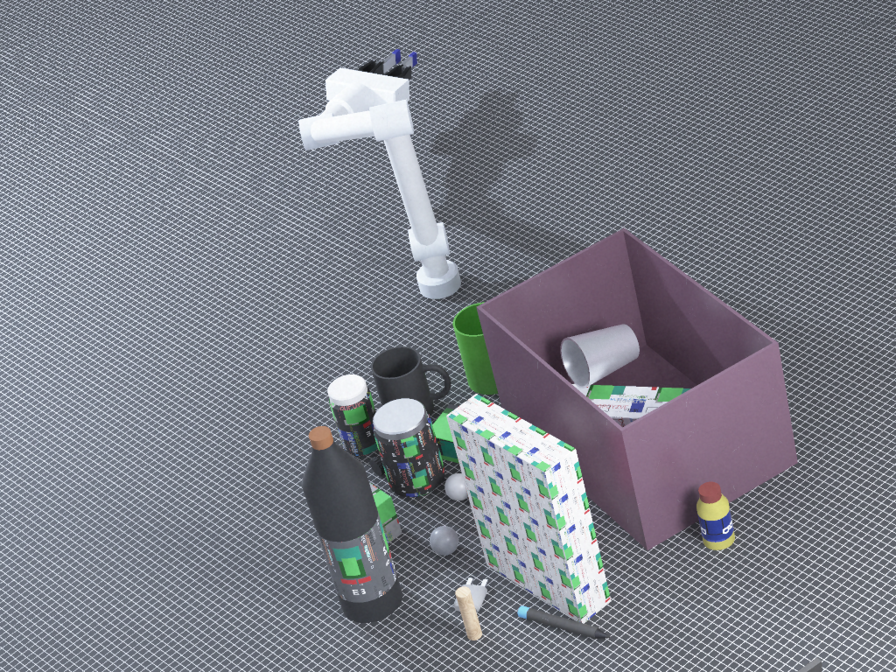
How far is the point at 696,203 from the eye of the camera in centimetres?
410.2

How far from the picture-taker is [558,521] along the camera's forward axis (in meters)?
3.284

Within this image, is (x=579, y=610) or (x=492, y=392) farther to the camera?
(x=492, y=392)

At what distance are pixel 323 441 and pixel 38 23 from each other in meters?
2.002

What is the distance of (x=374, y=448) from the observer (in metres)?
3.765

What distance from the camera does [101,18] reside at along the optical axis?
5013 mm

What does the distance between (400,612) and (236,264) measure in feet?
3.110

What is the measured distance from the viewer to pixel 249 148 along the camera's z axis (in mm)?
4518

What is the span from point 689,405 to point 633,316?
16.56 inches

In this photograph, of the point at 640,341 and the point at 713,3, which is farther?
the point at 713,3

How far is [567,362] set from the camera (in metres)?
3.690

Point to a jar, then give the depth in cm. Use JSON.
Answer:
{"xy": [408, 448], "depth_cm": 361.1}

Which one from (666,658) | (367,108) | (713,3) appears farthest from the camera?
(713,3)

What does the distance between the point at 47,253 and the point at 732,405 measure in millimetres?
1460

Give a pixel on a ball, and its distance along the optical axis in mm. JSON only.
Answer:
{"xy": [456, 487], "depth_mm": 3622}

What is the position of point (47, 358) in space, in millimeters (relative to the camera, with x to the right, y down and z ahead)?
(-658, 37, 4139)

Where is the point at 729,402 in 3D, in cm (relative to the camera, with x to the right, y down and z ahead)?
(38.4, 9.1, 343.4)

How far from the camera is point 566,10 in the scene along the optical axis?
4664mm

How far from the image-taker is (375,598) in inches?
136.28
